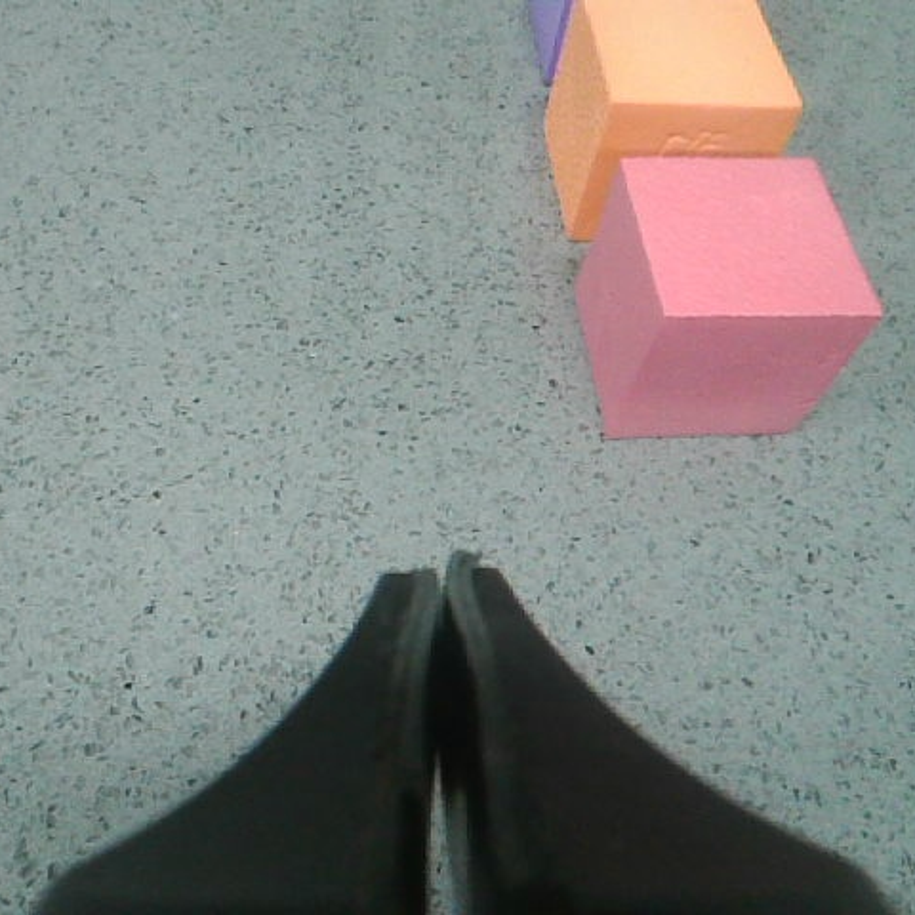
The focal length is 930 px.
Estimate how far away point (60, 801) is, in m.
0.214
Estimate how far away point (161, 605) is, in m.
0.242
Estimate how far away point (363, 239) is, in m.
0.319
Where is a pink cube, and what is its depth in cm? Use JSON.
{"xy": [727, 300], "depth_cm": 24.0}
